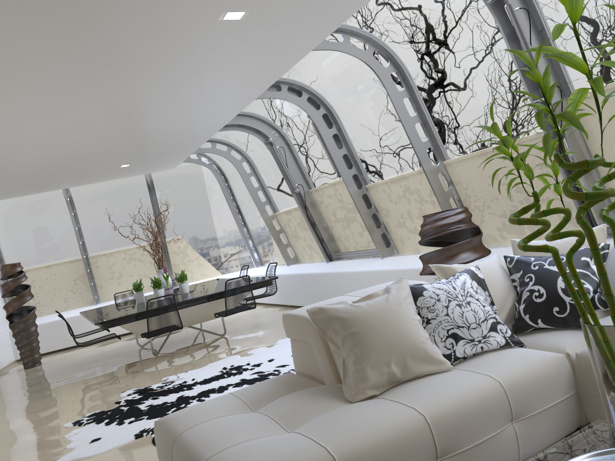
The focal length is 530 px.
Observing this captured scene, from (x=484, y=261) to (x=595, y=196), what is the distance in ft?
7.09

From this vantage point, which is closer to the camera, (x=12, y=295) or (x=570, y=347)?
(x=570, y=347)

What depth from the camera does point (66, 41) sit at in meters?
3.55

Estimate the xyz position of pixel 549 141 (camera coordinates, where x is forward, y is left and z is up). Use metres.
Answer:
(1.35, -0.61, 0.23)

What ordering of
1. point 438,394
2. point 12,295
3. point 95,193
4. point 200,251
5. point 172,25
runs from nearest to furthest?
1. point 438,394
2. point 172,25
3. point 12,295
4. point 95,193
5. point 200,251

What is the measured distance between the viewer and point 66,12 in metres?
3.16

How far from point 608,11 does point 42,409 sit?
257 inches

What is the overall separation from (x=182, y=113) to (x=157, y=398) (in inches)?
121

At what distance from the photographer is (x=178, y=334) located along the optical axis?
9.36 m

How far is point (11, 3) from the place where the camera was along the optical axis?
2934 mm

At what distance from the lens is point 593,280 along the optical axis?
2970 mm

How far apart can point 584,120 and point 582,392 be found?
2.48 meters

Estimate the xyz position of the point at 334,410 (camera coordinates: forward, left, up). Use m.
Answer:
(2.52, -0.13, -0.85)

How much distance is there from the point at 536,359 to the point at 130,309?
595 centimetres

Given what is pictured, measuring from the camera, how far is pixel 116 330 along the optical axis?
1058 centimetres

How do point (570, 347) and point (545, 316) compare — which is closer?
point (570, 347)

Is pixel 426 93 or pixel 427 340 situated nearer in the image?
pixel 427 340

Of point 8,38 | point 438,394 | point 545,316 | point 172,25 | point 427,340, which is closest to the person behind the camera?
point 438,394

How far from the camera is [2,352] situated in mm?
9636

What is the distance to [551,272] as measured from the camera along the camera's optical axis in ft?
10.0

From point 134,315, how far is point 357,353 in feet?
15.2

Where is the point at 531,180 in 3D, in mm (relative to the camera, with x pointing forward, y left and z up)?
(1604, -674, 151)

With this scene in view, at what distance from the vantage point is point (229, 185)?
11.1 metres
